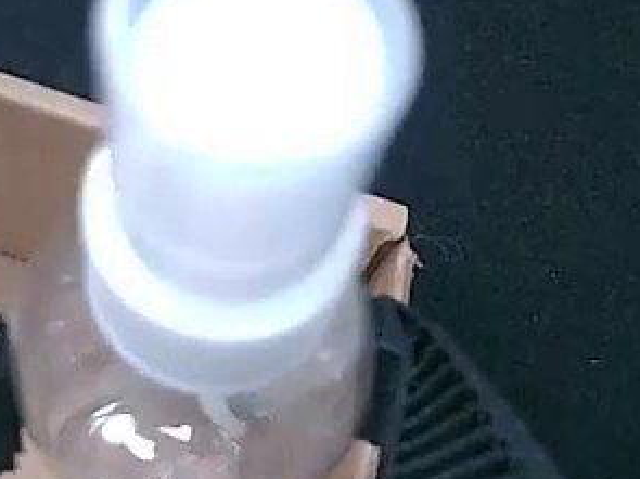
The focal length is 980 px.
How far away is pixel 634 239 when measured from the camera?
23.8cm

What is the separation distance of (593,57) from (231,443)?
18.5 cm

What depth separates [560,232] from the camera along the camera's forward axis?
0.23 m

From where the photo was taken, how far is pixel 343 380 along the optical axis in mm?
116

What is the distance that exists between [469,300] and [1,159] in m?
0.10

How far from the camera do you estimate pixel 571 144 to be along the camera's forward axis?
247 millimetres

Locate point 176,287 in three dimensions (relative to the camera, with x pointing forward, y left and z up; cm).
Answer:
(8.8, 1.3, -0.4)

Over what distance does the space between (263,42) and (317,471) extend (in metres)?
0.06

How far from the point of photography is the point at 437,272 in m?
0.22

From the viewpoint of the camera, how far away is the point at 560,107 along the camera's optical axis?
0.825 ft

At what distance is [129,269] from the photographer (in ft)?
0.29

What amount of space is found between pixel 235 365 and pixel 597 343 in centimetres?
14.2

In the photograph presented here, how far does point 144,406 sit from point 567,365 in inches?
5.22

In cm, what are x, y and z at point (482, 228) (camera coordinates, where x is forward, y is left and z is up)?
(22.9, -3.6, 0.3)

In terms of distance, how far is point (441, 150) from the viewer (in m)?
0.24

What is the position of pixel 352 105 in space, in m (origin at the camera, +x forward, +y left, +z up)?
(0.072, -0.002, 0.010)

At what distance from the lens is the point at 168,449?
0.11 metres

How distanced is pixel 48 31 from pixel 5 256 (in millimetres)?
61
